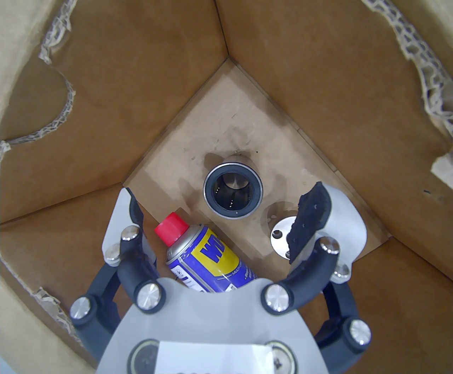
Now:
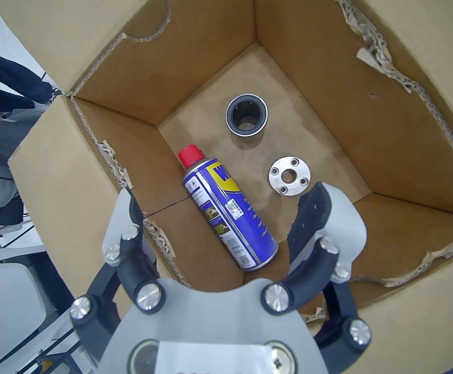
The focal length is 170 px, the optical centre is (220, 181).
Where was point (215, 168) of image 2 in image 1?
[203, 248]
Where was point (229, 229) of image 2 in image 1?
hidden
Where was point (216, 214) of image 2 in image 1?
hidden
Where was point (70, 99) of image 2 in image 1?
out of view
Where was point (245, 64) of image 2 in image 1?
[219, 93]
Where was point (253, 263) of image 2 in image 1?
hidden
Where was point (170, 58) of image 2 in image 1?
[104, 130]
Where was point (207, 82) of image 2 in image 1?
[172, 123]
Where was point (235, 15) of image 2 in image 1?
[191, 39]
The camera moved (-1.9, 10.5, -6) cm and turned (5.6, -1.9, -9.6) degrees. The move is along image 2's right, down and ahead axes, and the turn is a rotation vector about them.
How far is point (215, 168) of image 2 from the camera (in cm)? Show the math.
In image 1: (203, 248)
Lens distortion: small
Without the rotation = (203, 248) rotated by (-5.6, 1.9, 9.6) degrees = (195, 264)
Parallax in y = 264 - 168 = 96 px
Pixels from centre = 264 - 181 = 83 px
Depth = (focal length * move down - pixels from centre * move ahead) / parallax = (170 * 10.5 - 83 * (-6)) / 96 = (1785 - (-498)) / 96 = 2283 / 96 = 23.8 cm
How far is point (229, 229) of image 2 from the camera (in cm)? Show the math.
In image 1: hidden, so can't triangulate
Estimated depth: about 22.7 cm
